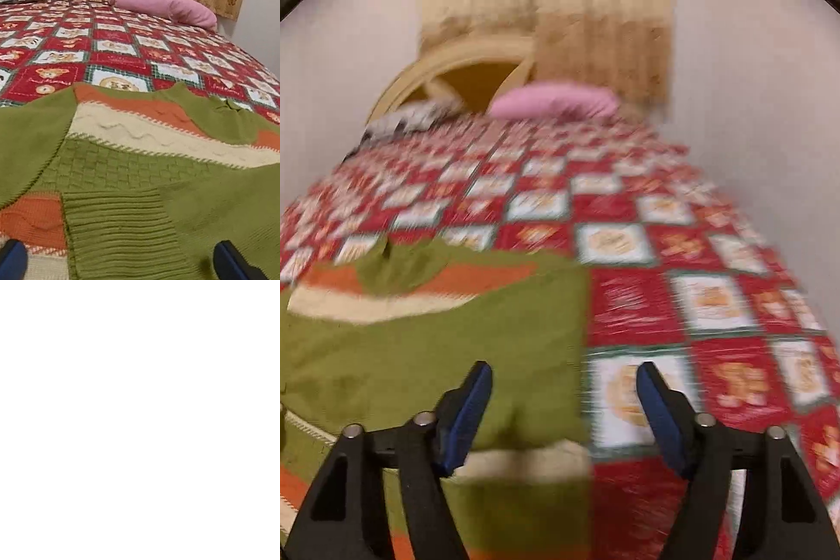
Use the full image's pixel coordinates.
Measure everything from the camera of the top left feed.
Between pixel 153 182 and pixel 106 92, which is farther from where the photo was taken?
pixel 106 92

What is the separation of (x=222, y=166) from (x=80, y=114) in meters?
0.13

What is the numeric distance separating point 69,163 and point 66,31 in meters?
0.45

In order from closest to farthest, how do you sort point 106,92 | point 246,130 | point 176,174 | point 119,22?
point 176,174 → point 106,92 → point 246,130 → point 119,22

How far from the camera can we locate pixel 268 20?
4.858 ft

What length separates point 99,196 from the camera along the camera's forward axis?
5.18 inches

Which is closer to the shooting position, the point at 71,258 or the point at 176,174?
the point at 71,258

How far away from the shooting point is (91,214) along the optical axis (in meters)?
0.12

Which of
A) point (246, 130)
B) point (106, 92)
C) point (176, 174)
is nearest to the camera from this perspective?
point (176, 174)

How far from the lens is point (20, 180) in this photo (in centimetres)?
12.5

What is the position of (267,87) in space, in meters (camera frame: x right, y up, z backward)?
(0.327, 0.144, -0.525)

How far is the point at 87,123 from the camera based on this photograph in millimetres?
179

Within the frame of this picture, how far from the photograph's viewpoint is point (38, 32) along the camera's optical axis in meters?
0.46

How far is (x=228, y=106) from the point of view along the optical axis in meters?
0.30

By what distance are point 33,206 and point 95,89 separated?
0.14 meters

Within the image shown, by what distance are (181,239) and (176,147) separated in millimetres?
90

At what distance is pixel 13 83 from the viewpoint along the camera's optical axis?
24.8 cm

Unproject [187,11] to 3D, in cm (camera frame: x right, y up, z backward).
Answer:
(25.0, 65.4, -103.0)

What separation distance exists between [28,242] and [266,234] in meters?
0.15

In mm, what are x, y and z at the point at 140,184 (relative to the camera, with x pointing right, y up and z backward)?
(0, -30, -153)

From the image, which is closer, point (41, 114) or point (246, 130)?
point (41, 114)

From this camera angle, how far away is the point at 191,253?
0.386 feet

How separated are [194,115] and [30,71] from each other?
8.41 inches
